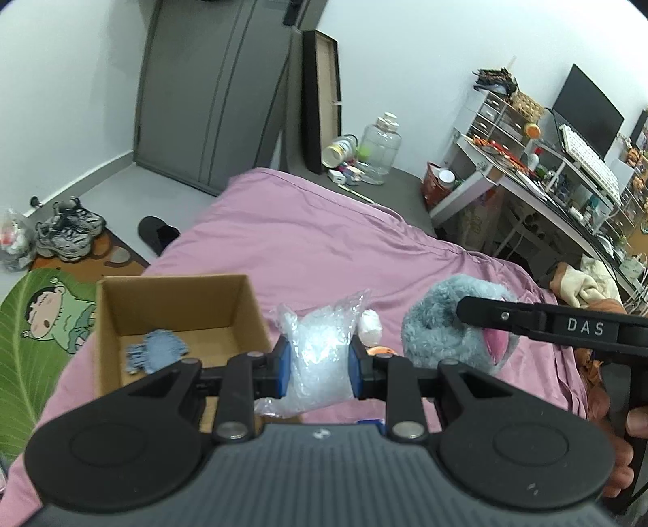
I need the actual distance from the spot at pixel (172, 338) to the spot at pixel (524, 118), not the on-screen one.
~111.4 centimetres
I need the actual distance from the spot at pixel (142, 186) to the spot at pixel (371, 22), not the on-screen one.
~123.8 centimetres
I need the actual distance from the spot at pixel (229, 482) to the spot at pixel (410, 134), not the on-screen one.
~119.7 centimetres
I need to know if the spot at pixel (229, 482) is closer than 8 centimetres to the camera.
yes
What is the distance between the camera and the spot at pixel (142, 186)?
Roughly 124.6 centimetres.
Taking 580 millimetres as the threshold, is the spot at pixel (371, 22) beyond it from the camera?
yes
